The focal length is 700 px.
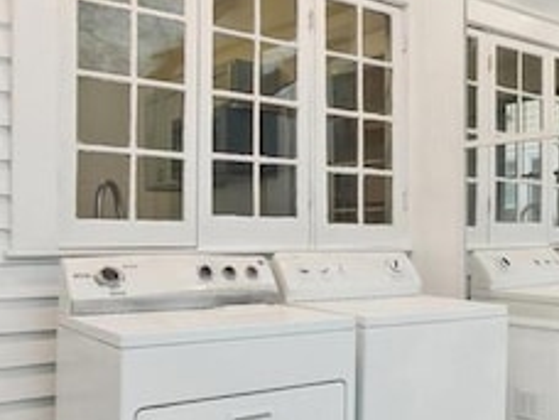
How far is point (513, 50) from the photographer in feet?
10.1

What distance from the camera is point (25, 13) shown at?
2613 mm

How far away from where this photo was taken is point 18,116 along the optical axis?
8.50 ft

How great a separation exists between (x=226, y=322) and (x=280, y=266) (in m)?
0.78

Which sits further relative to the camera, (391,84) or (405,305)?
(391,84)

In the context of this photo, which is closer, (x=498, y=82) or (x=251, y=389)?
(x=251, y=389)

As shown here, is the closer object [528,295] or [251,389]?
[251,389]

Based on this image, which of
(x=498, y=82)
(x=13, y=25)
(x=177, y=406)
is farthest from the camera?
(x=498, y=82)

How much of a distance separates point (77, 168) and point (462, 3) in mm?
1874

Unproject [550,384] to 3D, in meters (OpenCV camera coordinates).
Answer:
(1.14, 0.73, 2.73)

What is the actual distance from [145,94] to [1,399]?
3.95ft

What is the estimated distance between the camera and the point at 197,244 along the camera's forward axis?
2.91 m

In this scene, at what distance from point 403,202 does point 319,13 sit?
100 cm

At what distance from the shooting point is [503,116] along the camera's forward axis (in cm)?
308

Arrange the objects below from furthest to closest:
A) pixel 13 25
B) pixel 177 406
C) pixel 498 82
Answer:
pixel 498 82, pixel 13 25, pixel 177 406

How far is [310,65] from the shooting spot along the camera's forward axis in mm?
3227

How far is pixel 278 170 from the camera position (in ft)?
10.3

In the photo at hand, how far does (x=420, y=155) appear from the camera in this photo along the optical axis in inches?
137

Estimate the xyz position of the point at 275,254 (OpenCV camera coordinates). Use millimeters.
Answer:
(9, 189, 3006)

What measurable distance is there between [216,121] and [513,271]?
4.73 ft

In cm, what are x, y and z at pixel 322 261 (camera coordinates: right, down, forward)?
(21, 22, 301)

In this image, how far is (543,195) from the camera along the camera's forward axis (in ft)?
9.53

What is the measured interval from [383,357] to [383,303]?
43cm
